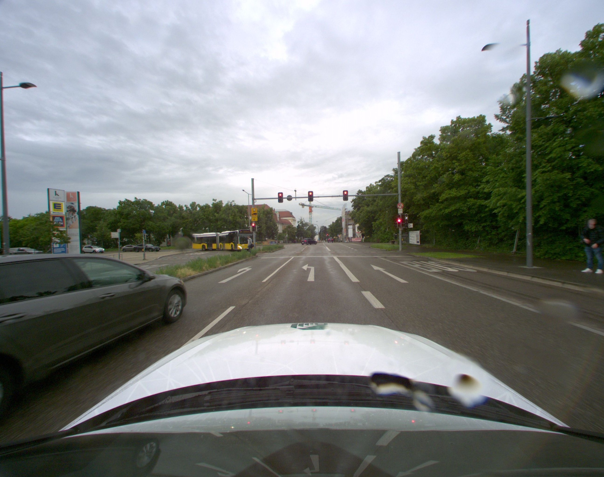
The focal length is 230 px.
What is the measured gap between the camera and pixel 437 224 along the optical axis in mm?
20397

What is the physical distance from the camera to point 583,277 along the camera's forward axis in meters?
7.30

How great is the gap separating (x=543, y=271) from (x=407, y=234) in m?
25.1

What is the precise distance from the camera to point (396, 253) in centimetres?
1976

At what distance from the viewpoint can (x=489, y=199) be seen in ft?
46.5

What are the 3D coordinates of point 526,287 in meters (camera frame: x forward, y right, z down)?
(6.80, 6.61, 1.49)

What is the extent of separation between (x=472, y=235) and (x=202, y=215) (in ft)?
218

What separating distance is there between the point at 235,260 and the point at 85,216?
68094 mm

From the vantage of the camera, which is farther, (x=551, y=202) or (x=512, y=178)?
(x=512, y=178)

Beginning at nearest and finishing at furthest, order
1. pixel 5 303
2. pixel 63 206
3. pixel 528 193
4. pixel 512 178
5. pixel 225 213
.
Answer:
1. pixel 5 303
2. pixel 528 193
3. pixel 512 178
4. pixel 63 206
5. pixel 225 213

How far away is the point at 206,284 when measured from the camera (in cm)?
799

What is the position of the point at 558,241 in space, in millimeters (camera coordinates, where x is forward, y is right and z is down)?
(11771, 13126, 231)

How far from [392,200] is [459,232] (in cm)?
997

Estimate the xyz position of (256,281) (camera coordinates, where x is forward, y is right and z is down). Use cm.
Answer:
(798, -177, 156)

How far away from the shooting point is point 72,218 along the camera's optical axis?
33998mm

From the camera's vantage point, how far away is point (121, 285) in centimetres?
307

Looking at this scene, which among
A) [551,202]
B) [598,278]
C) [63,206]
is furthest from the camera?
[63,206]

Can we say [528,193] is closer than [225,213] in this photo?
Yes

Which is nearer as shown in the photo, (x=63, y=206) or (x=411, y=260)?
(x=411, y=260)

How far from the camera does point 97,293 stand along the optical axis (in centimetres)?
285

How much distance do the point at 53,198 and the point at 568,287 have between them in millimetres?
50859

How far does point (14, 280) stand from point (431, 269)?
12.2 metres

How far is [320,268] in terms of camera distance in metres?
10.7
